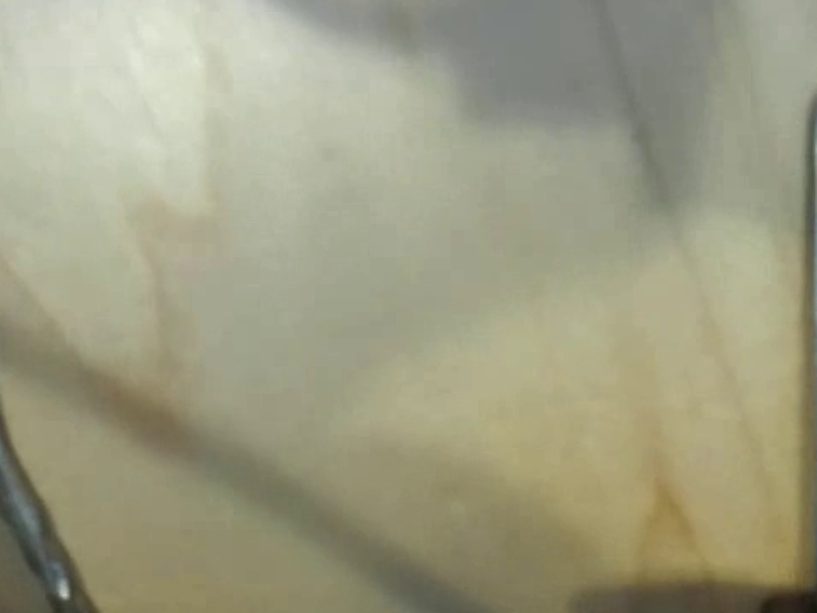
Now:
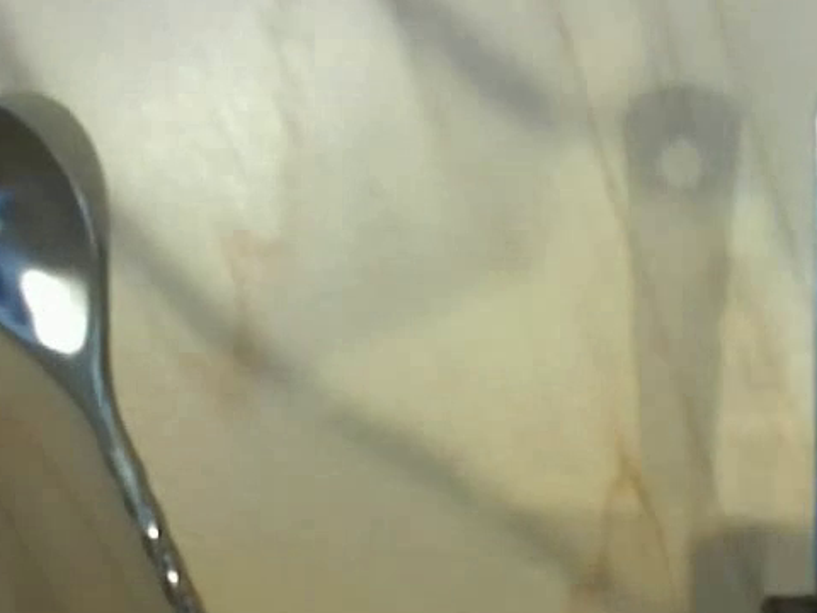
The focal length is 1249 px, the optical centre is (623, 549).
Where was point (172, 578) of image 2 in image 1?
out of view
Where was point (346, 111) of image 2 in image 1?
[286, 41]
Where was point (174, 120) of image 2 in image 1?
[57, 58]
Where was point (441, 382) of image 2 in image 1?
[425, 393]
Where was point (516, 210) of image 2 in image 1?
[516, 168]
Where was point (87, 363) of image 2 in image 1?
out of view
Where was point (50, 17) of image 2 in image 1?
out of view
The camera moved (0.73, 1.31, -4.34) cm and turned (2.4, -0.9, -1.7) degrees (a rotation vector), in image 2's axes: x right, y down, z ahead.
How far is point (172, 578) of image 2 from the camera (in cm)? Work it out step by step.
In image 1: out of view, so can't triangulate
Depth by eye ~ 21.2 cm
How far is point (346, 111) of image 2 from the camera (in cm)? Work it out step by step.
In image 1: (286, 41)
Lens distortion: small
Corrected for the turn = (286, 41) rotated by (-2.4, 0.9, 1.7) degrees = (326, 94)
Parallax in x = 326 - 346 = -20 px
Pixels from centre = 326 - 623 = -297 px
Depth = (focal length * move right - pixels from centre * move ahead) / parallax = (1249 * 0.73 - (-297) * (-4.34)) / (-20) = (911.77 - 1288.98) / (-20) = -377.21 / (-20) = 18.9 cm
